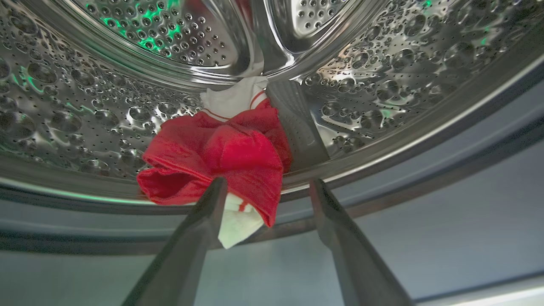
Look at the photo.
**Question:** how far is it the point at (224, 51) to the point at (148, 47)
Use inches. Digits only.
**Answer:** 4.4

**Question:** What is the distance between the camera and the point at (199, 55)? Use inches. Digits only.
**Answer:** 12.7

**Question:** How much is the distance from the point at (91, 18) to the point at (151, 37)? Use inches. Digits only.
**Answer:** 2.8

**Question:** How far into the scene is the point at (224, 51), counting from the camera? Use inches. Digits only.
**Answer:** 12.6

